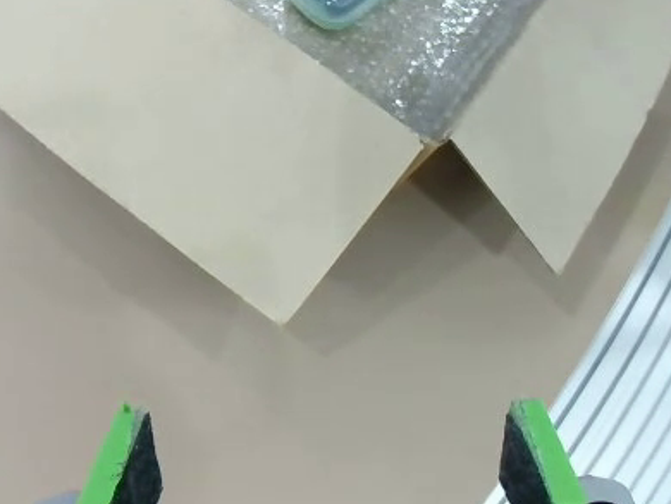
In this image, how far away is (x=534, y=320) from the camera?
41.7cm

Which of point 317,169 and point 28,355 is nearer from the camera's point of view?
point 317,169

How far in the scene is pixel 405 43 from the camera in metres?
0.41

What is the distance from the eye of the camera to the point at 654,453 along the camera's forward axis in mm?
566

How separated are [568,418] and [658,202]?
0.23 metres

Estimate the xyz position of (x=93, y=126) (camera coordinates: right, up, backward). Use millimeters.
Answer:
(-137, 72, -333)

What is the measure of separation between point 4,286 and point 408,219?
27.3cm

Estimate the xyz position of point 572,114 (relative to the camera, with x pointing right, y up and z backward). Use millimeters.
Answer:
(142, 81, -349)

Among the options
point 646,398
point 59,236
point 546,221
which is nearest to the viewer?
point 546,221

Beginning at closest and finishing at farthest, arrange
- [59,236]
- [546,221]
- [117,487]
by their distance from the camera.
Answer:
[117,487]
[546,221]
[59,236]

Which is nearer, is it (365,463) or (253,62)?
(253,62)

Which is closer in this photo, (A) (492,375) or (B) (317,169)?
(B) (317,169)

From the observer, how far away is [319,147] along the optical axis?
319 millimetres

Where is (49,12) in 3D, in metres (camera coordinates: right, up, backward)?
(-0.167, 0.142, -0.323)

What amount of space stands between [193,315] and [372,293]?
0.12m

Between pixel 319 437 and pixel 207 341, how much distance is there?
0.09 meters

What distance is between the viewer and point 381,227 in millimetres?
410

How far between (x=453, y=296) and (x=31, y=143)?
0.994 ft

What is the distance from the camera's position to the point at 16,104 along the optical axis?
338mm

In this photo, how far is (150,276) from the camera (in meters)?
0.39

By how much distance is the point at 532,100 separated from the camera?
0.33m

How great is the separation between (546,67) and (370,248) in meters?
0.16

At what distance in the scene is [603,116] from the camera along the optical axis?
0.36 meters
